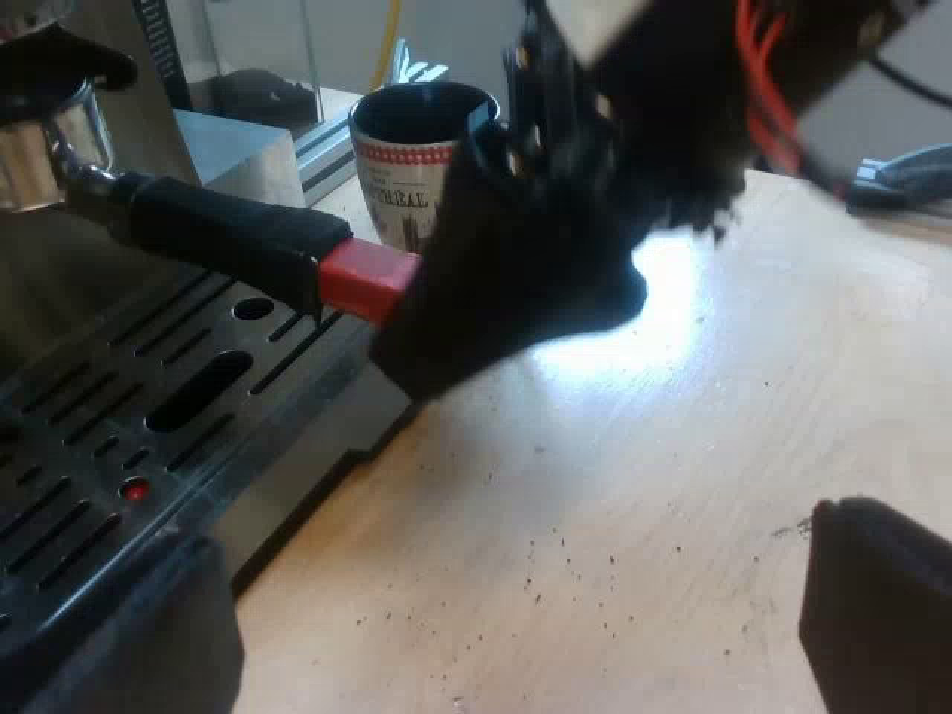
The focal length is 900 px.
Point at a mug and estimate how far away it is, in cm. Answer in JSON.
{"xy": [421, 164], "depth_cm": 45.3}
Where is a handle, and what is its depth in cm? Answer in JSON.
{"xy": [223, 226], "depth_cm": 28.6}
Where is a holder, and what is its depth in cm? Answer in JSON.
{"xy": [89, 179], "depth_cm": 30.3}
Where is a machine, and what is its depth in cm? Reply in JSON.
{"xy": [149, 60], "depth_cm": 41.1}
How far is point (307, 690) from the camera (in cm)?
32.5
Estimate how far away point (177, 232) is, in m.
0.29
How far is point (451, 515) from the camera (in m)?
0.39
